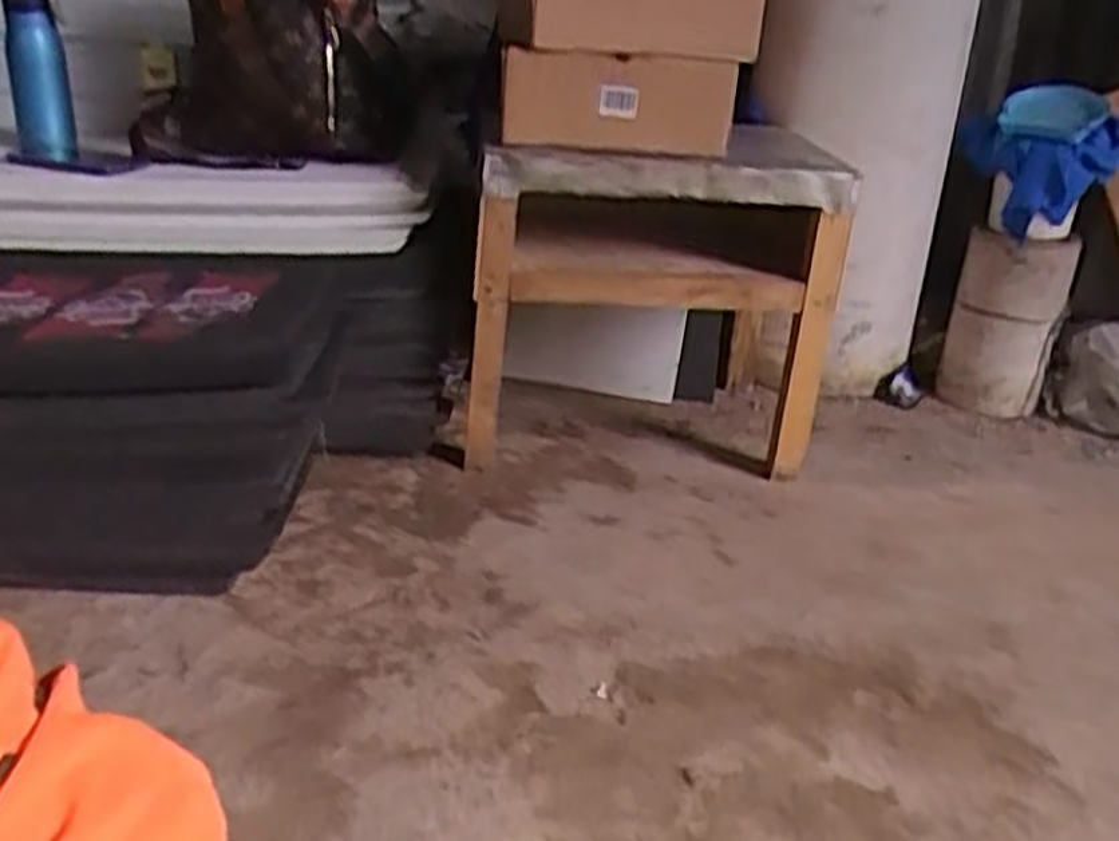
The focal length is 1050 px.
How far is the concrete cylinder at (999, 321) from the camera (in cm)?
151.6
